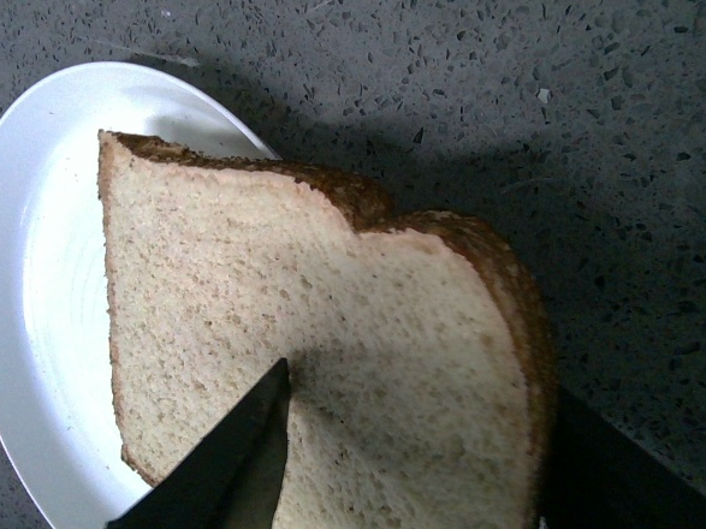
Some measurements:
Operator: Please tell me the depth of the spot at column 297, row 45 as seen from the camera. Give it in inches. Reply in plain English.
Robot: Estimated at 5.0 inches.
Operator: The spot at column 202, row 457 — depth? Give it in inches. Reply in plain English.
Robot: Roughly 2.7 inches.
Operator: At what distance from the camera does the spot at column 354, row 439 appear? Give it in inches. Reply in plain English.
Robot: That's 3.7 inches.
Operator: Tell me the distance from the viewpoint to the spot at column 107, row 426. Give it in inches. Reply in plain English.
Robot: Estimated at 7.5 inches.
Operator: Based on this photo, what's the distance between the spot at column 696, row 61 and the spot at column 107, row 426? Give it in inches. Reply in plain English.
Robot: The distance is about 8.6 inches.
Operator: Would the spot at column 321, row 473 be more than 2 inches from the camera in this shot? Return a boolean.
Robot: True
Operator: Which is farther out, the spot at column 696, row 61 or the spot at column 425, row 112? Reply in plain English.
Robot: The spot at column 425, row 112 sits farther back.
